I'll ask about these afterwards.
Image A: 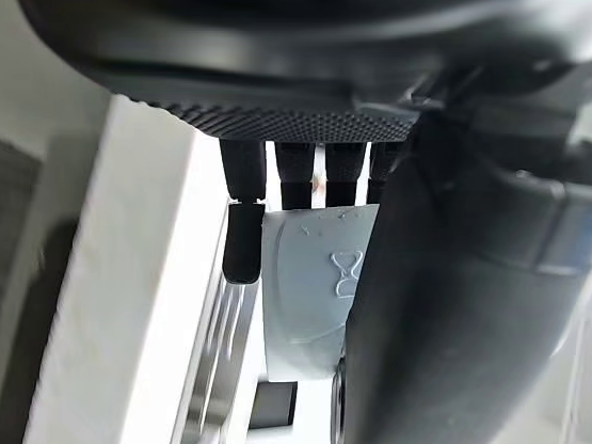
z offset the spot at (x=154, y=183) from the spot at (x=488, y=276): 169 mm.
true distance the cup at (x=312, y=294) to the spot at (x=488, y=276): 71 mm.
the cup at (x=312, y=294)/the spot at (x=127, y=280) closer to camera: The cup at (x=312, y=294).
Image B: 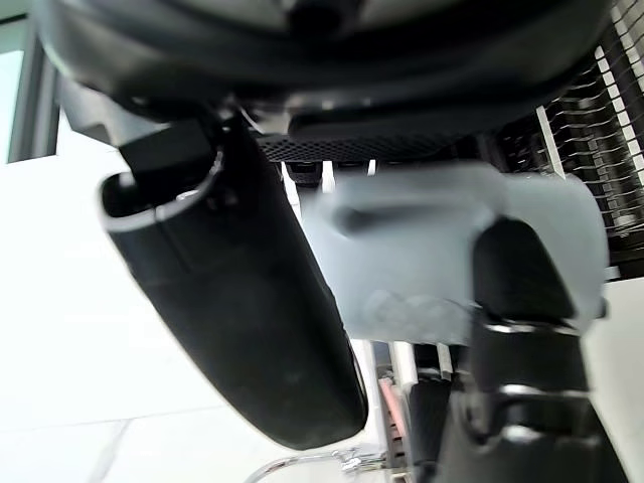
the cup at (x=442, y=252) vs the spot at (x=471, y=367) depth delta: 42 mm.
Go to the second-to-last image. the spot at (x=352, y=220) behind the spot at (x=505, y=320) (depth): 67 mm.
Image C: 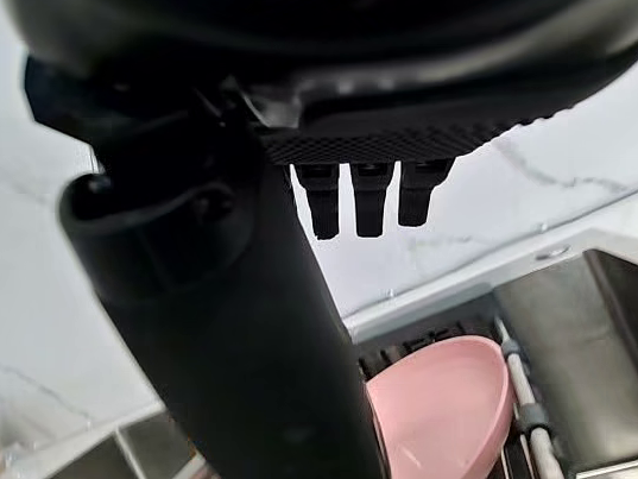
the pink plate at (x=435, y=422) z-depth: 216 mm.
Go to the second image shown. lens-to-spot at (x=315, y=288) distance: 69 mm.
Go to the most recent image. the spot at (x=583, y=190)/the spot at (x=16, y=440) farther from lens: The spot at (x=16, y=440).
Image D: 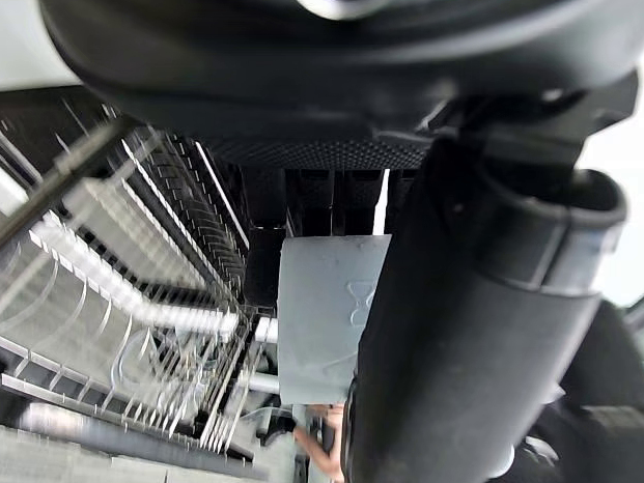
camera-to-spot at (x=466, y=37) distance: 38 mm.
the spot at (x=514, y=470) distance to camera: 98 mm.
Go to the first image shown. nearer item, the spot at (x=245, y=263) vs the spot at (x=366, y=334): The spot at (x=366, y=334).
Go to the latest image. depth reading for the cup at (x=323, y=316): 102 mm.
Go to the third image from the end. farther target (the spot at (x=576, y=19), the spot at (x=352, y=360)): The spot at (x=352, y=360).
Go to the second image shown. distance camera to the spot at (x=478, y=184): 102 mm.
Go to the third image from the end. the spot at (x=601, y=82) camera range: 444 mm.
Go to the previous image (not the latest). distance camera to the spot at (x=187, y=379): 61 mm.
